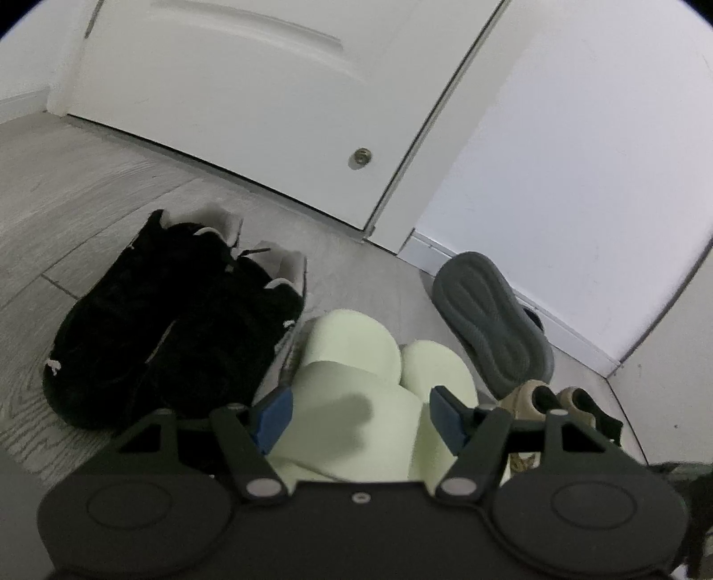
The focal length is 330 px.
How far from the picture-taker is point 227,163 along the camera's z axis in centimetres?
51.0

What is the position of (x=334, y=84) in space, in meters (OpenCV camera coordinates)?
(-0.037, -0.352, 0.430)

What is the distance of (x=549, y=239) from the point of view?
0.553m

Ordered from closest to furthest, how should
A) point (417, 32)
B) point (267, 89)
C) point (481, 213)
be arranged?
1. point (417, 32)
2. point (267, 89)
3. point (481, 213)

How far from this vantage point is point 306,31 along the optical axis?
1.246 feet

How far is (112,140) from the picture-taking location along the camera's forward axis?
454mm

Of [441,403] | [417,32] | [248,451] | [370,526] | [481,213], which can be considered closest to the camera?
[370,526]

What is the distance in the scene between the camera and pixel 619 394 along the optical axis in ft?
2.251

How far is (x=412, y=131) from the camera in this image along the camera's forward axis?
0.461 meters

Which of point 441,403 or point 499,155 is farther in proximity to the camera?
point 499,155

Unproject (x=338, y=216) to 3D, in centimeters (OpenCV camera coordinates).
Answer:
(-3.3, -16.2, 55.2)

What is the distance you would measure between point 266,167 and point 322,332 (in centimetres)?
37.1

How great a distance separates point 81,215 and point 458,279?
1.781 feet

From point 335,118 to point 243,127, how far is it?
0.519ft

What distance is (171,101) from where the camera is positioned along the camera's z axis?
44.4cm

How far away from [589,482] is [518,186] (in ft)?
1.859

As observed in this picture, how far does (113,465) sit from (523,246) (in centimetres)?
65.0

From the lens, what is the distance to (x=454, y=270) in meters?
0.507

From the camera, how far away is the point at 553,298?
2.053ft

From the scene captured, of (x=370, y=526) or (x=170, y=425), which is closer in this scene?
(x=370, y=526)

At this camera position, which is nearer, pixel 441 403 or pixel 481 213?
pixel 441 403

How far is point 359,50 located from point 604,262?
2.067 ft

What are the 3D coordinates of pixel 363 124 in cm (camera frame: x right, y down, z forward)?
(0.9, -29.3, 46.2)
